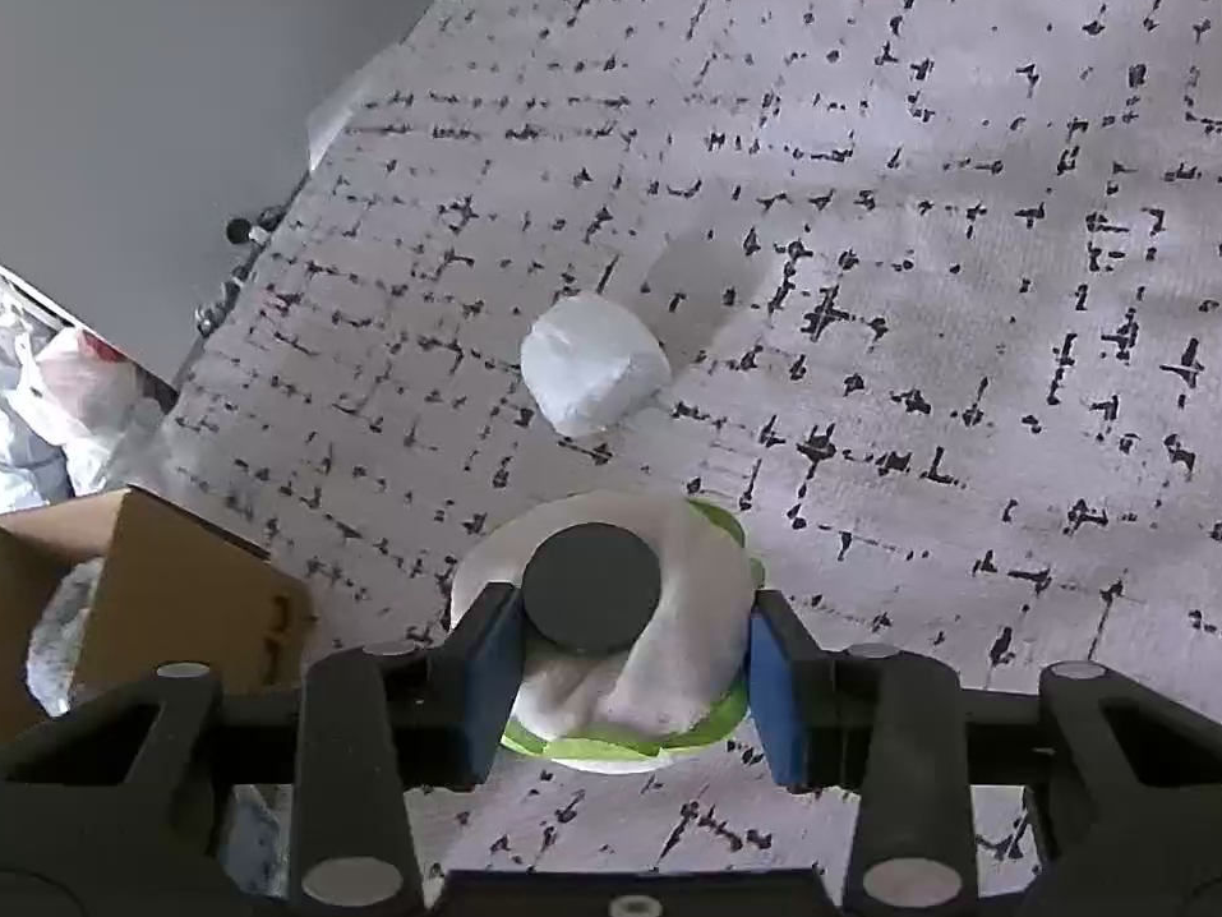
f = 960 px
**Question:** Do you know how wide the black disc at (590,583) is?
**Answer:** ~2 centimetres

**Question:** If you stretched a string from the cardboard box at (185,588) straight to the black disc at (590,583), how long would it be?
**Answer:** ~24 centimetres

